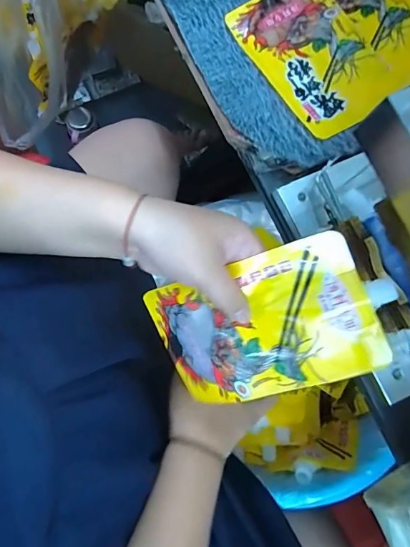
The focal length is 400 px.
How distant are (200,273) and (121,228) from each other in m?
0.072

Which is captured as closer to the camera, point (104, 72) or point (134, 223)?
point (134, 223)

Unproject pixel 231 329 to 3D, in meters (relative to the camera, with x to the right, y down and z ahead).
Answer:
(0.019, 0.046, 0.351)

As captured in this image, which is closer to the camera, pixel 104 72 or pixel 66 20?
pixel 66 20

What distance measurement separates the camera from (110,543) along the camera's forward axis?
33.4 centimetres

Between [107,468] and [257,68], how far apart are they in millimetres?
406

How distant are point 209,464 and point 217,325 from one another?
16.3cm

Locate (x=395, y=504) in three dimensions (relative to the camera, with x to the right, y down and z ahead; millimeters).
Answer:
(139, 171, 342)

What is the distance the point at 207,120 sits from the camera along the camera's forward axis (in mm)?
989

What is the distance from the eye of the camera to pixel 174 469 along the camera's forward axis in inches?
16.19

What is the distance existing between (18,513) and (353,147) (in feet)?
1.335

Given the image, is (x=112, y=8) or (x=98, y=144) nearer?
(x=98, y=144)

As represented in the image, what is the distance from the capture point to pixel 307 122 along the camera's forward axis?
1.342ft

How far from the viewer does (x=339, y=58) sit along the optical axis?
42.4 cm

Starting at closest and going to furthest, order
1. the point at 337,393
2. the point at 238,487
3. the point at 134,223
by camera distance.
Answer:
the point at 134,223 → the point at 238,487 → the point at 337,393

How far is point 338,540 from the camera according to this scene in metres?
0.568

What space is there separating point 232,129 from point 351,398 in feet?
1.362

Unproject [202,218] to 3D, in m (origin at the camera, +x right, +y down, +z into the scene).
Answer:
(-0.004, -0.045, 0.318)

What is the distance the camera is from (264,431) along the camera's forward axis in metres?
0.590

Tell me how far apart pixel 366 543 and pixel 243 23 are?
3.045 feet

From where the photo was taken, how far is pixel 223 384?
36.8 cm

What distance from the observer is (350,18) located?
1.421 ft

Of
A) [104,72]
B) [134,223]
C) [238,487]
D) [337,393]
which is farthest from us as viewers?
[104,72]
